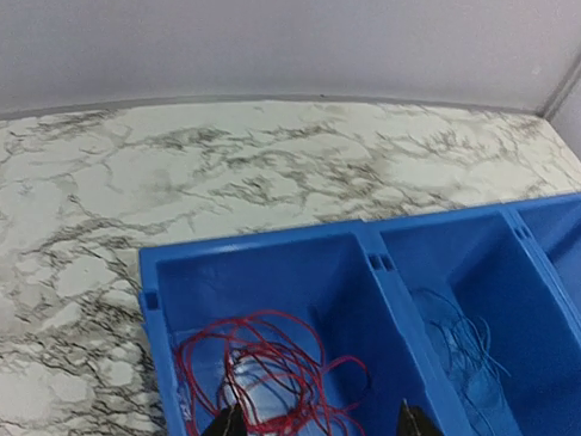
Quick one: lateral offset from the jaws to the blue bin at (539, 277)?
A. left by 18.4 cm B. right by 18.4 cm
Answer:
B
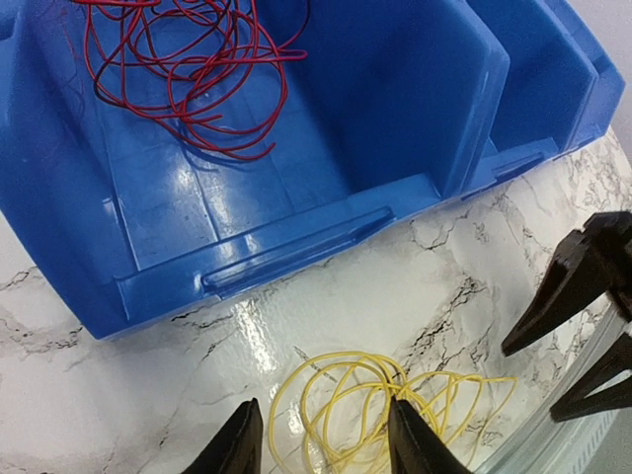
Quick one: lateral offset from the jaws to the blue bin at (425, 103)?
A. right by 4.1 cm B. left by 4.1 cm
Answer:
A
